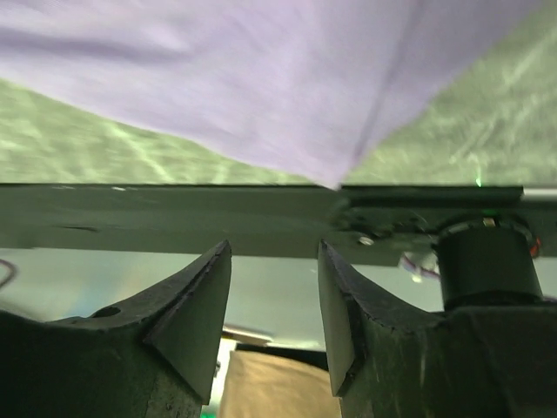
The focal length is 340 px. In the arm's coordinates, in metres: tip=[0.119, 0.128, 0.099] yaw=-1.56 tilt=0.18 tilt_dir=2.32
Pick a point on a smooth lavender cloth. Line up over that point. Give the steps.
Smooth lavender cloth: pixel (292, 86)
Going straight down, the gripper lands at: (296, 116)
Error right in the image ~ -0.003 m
Error up in the image ~ 0.019 m
Image right, in the arm's axes = (cos(yaw), sin(yaw)) = (cos(-1.56), sin(-1.56)) = (0.011, -1.000)
Image up, in the arm's axes = (-sin(yaw), cos(yaw)) = (1.000, 0.011)
Move = error right * image right + error up * image up = -0.003 * (0.011, -1.000) + 0.019 * (1.000, 0.011) = (0.019, 0.003) m
Goal = tip + move = (0.119, 0.128) + (0.019, 0.003) = (0.138, 0.131) m
Length of the move = sqrt(0.019**2 + 0.003**2) = 0.019 m
Lined up to begin with (within 0.02 m)? 0.019 < 0.02, so yes
